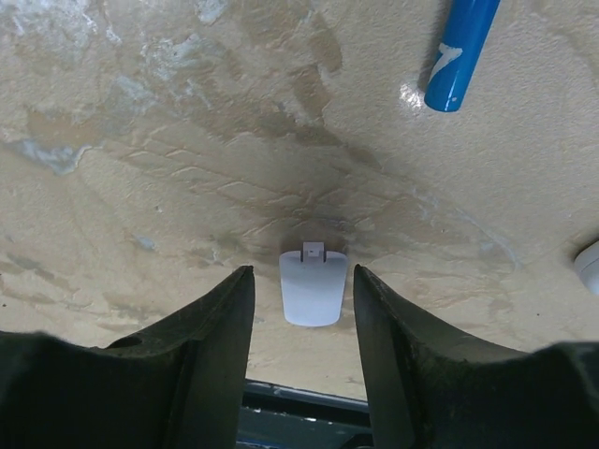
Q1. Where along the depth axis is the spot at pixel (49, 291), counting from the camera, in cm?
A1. 17.9

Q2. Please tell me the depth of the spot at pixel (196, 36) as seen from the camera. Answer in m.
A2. 0.097

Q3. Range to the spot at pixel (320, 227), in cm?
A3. 14.5

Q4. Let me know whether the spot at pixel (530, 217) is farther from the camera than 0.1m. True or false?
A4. true

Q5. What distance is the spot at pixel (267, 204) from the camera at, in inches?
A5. 5.4

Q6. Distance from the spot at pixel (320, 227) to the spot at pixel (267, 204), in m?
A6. 0.023

